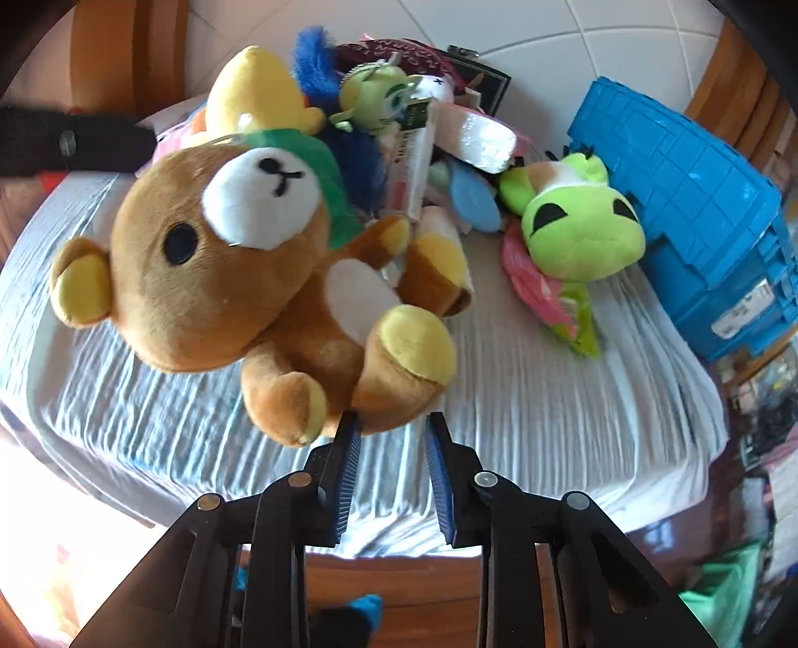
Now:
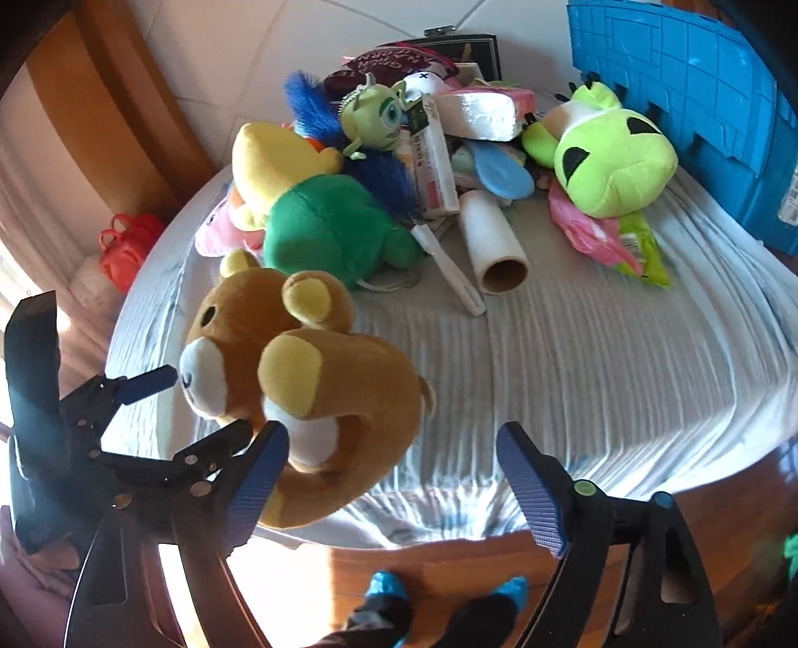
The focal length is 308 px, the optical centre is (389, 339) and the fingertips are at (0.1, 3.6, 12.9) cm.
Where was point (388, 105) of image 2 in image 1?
[398, 91]
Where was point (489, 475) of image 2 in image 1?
[390, 505]
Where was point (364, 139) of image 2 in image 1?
[357, 113]
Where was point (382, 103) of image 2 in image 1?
[393, 87]
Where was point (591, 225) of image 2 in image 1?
[539, 279]
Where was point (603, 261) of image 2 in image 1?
[541, 316]
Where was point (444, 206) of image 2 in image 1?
[406, 210]
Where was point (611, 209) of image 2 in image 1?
[565, 271]
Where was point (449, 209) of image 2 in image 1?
[410, 215]
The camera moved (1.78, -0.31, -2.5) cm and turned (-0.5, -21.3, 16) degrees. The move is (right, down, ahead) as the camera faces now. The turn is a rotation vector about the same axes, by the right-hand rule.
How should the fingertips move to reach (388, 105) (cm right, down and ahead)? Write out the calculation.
Match in image 1: (398, 91)
Lens distortion: too large to triangulate
Depth by eye ≈ 22.0 cm
Right of the camera ≈ -0.1 cm
Down from the camera ≈ -21.3 cm
Offset = (right, down, depth) - fingertips = (-0.1, -21.3, 22.0) - (0.1, 3.6, 12.9) = (-0.2, -24.9, 9.1) cm
Is that point where the fingertips would close? no
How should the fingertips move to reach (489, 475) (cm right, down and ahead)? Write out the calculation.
Match in image 1: (390, 505)
Lens distortion: too large to triangulate
Depth by eye ≈ 15.4 cm
Right of the camera ≈ 5.6 cm
Down from the camera ≈ 7.6 cm
Offset = (right, down, depth) - fingertips = (5.6, 7.6, 15.4) - (0.1, 3.6, 12.9) = (5.5, 4.0, 2.5) cm
Is that point where the fingertips would close? no
